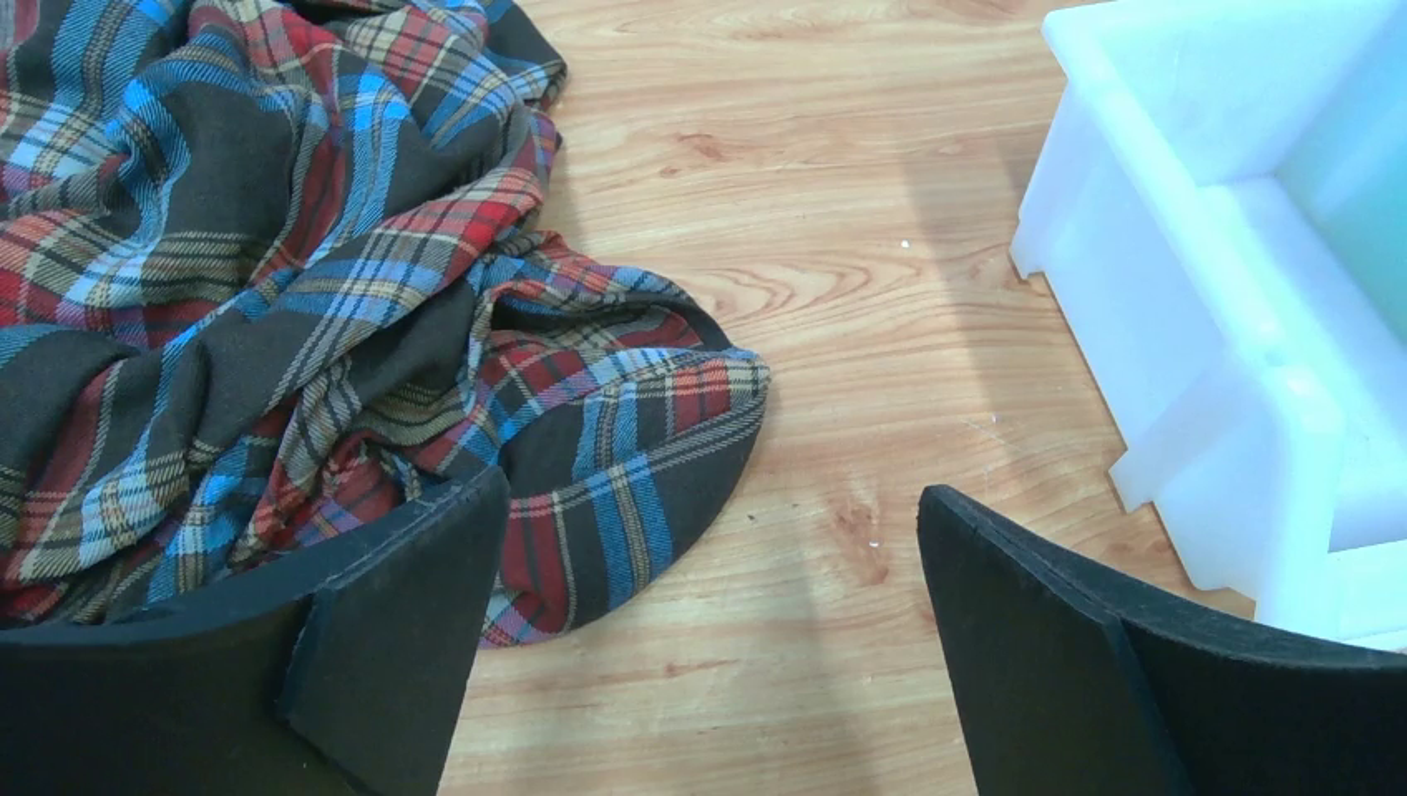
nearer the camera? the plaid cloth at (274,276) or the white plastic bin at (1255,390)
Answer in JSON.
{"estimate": "white plastic bin"}
